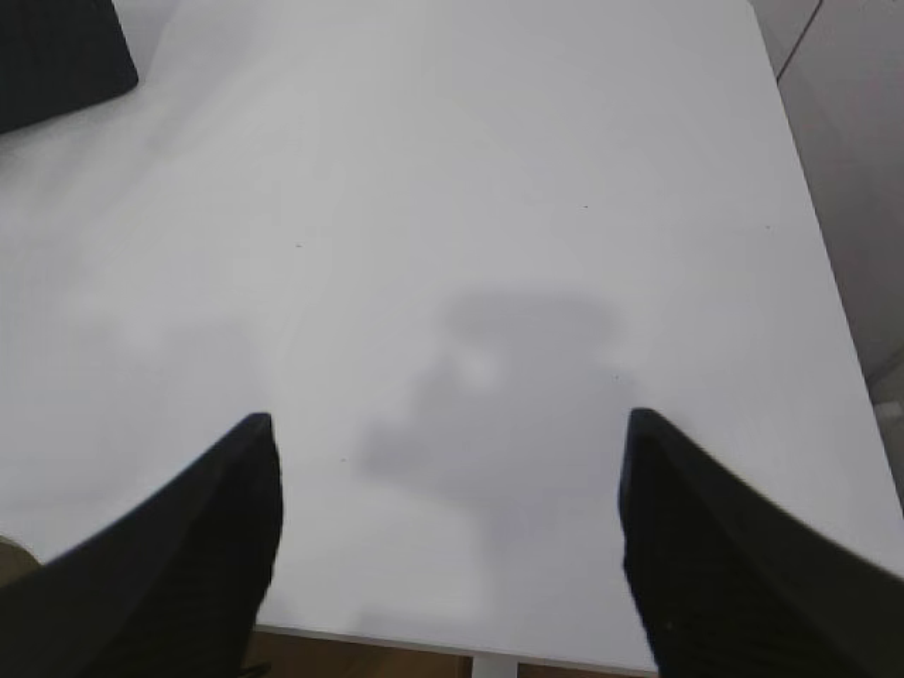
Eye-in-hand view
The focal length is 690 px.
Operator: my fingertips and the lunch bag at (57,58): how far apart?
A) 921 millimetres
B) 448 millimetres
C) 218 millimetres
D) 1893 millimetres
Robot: B
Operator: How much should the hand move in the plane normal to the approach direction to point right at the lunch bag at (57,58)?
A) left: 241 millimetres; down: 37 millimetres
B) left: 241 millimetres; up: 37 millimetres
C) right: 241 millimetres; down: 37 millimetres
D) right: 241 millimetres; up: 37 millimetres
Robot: B
